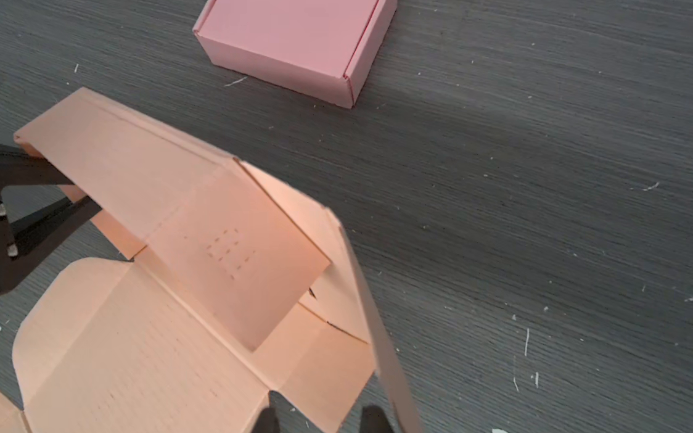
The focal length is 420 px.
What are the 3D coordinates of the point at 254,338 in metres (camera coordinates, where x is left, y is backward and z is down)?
(0.028, -0.127, 0.034)

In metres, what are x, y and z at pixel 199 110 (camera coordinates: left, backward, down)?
(0.140, -0.377, -0.094)

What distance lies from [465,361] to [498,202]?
0.359 ft

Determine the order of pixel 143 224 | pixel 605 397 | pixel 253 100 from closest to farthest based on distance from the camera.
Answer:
pixel 143 224
pixel 605 397
pixel 253 100

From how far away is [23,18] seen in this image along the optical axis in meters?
0.446

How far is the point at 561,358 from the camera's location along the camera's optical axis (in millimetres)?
286

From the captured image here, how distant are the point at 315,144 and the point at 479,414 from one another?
0.222 m

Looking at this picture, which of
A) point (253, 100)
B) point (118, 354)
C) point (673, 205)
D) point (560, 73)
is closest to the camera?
point (118, 354)

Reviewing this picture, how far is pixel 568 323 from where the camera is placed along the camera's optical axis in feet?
0.952

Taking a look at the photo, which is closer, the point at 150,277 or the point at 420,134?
the point at 150,277

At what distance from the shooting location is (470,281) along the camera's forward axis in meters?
0.305

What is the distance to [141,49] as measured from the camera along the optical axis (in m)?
0.407

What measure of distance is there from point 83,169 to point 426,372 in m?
0.239

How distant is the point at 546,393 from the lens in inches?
11.10

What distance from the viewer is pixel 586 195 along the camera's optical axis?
309 mm

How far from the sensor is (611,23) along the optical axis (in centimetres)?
34.1

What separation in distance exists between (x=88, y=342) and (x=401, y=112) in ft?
0.893

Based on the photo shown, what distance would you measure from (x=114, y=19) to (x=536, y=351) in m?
0.491

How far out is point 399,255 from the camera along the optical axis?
0.317 meters

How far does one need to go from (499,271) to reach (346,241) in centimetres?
21.6

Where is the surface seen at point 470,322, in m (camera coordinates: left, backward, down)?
(-0.084, -0.299, 0.068)

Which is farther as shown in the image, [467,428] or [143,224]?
[467,428]

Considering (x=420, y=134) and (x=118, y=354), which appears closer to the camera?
(x=118, y=354)
